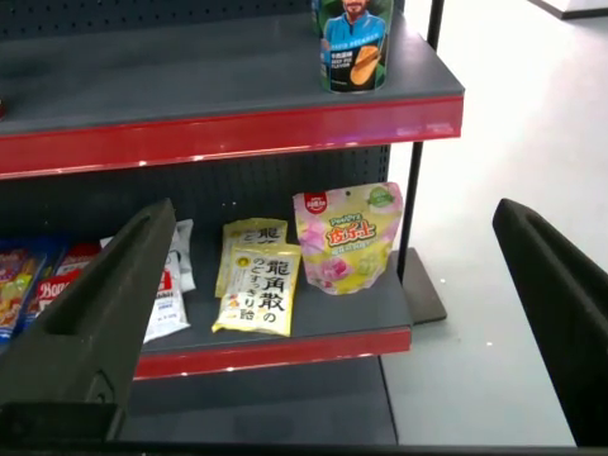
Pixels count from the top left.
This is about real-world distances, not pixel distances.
Distance of pixel <215, 388> relative to pixel <532, 24>?
=> Approximately 296.6cm.
Estimate the true distance between pixel <120, 79> and pixel <114, 19>.
=> About 20.7cm.
Which is nearest the camera out of pixel <266, 432> and pixel <114, 19>?
=> That's pixel <114, 19>.
What depth does the camera see pixel <215, 388> at?
=> Roughly 104.4cm from the viewpoint.
What's the camera's distance to pixel <120, 79>?
=> 46.9cm.
Estimate the distance from the camera to pixel <504, 74>.
=> 234.2cm from the camera.
What distance separates pixel <266, 432> from pixel <504, 74>?
=> 226.0cm or so.
